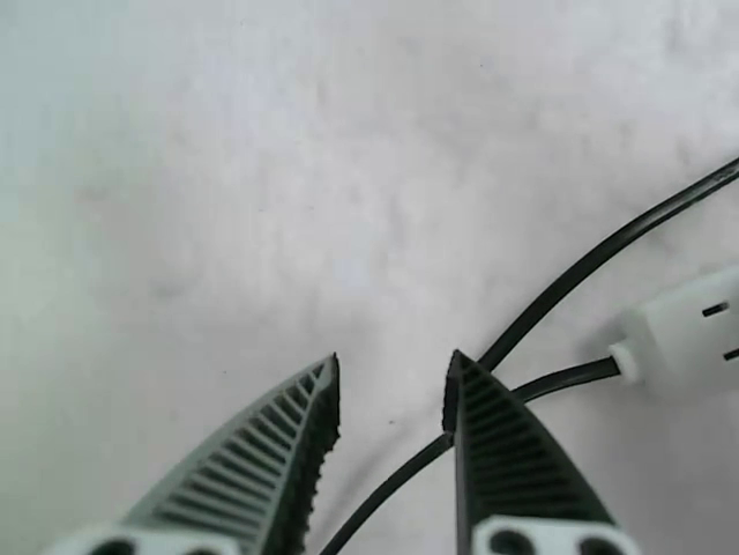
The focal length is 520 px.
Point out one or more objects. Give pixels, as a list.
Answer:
- black cord (577, 279)

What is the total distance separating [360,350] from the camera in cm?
15.2

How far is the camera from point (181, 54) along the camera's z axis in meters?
0.164

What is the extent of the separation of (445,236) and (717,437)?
89mm

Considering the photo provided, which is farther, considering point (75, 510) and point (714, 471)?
point (75, 510)

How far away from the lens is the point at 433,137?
0.152 metres

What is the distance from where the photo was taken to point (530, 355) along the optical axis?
0.146m

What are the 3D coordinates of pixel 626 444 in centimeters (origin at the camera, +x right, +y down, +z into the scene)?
(7.2, 4.6, 14.1)

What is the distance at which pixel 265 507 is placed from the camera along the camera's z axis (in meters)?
0.085

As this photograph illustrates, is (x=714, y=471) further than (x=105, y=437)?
No

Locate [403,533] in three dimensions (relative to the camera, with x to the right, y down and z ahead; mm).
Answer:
(13, 74, 149)

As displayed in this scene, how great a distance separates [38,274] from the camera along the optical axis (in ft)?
0.550

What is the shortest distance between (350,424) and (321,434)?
0.140ft

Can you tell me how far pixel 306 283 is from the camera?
155 mm

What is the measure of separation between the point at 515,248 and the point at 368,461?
7.4 cm

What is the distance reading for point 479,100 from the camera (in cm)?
15.0

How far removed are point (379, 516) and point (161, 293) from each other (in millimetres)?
92
